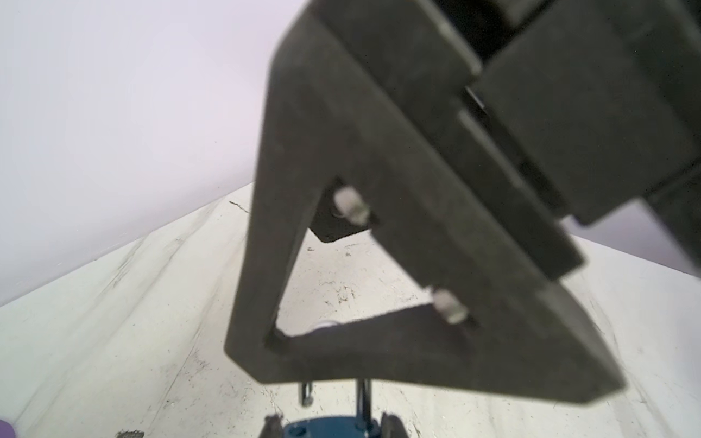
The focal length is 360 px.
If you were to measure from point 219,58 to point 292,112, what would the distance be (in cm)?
62.6

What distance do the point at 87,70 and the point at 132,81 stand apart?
56 mm

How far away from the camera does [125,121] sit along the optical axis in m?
0.506

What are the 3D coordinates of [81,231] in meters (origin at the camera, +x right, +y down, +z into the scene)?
(-0.382, 0.017, 0.503)

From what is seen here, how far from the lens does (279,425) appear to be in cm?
8.7

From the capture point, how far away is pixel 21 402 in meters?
0.333

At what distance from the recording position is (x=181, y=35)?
21.01 inches

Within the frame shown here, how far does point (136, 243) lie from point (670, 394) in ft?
2.190

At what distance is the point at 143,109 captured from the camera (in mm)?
522

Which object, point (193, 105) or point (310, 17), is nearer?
point (310, 17)

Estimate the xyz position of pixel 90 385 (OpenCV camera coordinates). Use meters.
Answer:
(-0.261, 0.156, 0.351)

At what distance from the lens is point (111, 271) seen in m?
0.486

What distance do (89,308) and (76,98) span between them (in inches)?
9.70

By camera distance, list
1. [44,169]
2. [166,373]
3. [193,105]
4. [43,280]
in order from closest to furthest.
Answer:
[166,373]
[44,169]
[43,280]
[193,105]

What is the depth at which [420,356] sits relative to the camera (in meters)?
0.070

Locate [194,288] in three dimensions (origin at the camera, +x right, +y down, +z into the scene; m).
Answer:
(-0.204, 0.085, 0.465)

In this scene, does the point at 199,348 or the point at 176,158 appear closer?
the point at 199,348

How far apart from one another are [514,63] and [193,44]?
24.11 inches

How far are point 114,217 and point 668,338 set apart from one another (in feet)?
2.388

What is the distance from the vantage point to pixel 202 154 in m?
0.621

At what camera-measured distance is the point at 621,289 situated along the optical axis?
19.05 inches

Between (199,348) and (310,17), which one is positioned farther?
(199,348)

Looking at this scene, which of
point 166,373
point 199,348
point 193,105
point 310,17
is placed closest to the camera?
point 310,17
